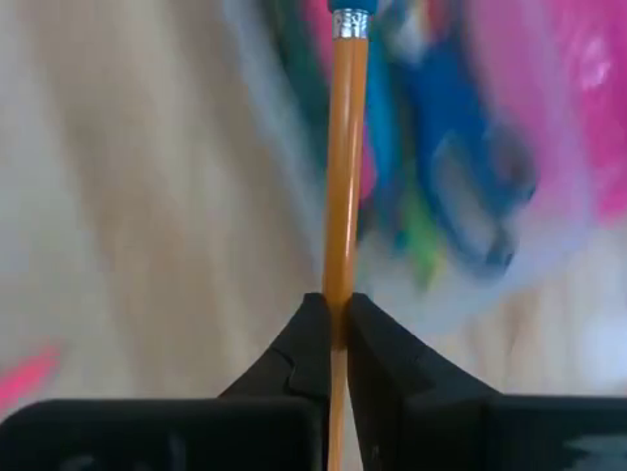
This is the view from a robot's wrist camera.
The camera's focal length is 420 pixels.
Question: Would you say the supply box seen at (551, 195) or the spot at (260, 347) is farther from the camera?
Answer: The supply box seen at (551, 195).

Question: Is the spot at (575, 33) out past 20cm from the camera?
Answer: Yes.

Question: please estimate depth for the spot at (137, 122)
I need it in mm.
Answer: Roughly 154mm.

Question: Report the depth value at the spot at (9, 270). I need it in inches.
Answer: Roughly 5.4in.

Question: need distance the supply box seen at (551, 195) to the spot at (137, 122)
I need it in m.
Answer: Roughly 0.184m.

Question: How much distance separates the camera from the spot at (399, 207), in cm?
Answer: Roughly 17.6cm.

